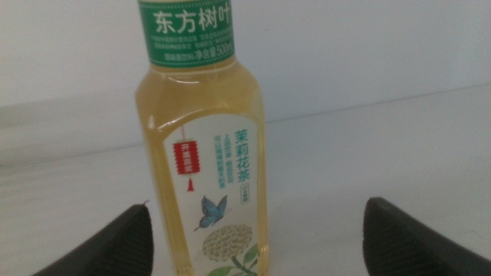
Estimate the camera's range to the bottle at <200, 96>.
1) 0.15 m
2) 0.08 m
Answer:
1
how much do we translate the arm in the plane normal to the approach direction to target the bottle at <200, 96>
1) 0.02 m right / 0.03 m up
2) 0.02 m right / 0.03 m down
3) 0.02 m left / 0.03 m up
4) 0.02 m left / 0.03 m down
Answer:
3
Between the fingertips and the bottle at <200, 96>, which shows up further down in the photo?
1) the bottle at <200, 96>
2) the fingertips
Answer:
2
